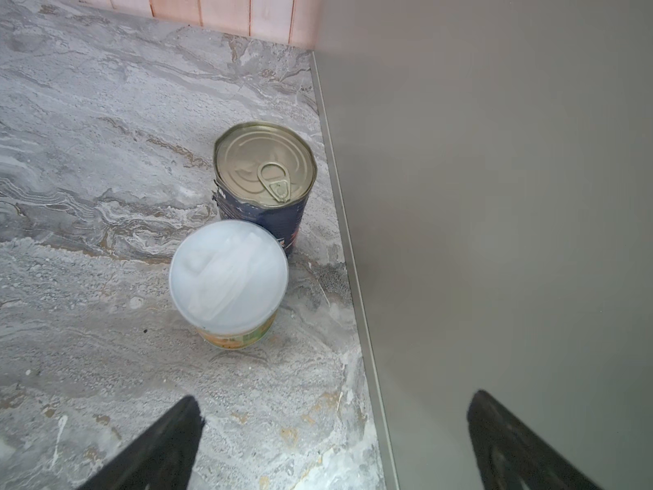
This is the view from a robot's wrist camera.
Operator: Let me check the distance from the dark-blue tin at [265, 178] to the small white-capped can at [229, 275]. Report lengths in centimetres. A rough figure will do. Just the number.
Robot: 7
Operator: Let me check the distance from the spot at pixel [171, 399] to the spot at pixel [113, 71]. Report lengths in centimetres. A rough figure will do. Just the number.
Robot: 36
Operator: Let me check the distance from the spot at pixel [194, 439] to the spot at pixel [358, 437]. Report lengths in centimetres. A rough figure will do. Just the number.
Robot: 19
